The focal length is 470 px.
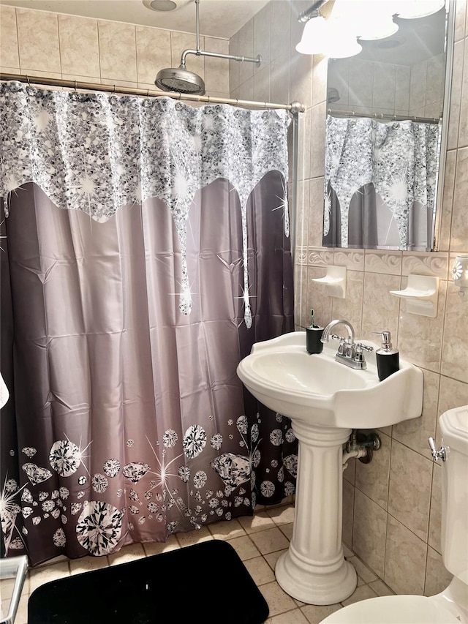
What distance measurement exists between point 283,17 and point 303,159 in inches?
26.8

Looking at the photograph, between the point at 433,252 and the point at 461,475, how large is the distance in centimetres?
66

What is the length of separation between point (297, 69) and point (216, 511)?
6.65 ft

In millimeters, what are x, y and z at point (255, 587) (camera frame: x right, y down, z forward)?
(83, 1058, 1799)

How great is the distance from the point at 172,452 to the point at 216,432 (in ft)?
0.70

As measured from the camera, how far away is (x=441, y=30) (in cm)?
138

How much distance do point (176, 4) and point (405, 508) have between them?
7.95 feet

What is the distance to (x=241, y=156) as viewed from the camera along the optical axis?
2.01 meters

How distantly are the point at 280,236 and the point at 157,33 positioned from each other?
4.53 feet

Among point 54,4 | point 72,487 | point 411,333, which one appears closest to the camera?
point 411,333

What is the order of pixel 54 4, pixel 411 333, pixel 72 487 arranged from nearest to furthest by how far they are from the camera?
pixel 411 333
pixel 72 487
pixel 54 4

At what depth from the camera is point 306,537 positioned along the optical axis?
1.79 meters

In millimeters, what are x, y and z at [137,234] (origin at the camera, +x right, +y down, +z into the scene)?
(-384, -307, 1853)

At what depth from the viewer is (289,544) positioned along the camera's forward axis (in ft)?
6.57

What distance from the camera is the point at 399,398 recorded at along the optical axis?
59.9 inches

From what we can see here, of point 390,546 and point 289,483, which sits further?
point 289,483

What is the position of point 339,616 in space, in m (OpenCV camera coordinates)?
(0.27, 0.79, 1.21)

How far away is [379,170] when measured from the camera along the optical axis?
5.35 feet

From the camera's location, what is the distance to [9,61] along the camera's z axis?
2344mm

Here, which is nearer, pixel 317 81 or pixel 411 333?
pixel 411 333

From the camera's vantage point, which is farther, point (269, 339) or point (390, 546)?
point (269, 339)

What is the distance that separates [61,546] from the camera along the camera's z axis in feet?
6.33

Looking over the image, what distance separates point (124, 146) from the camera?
1.80m
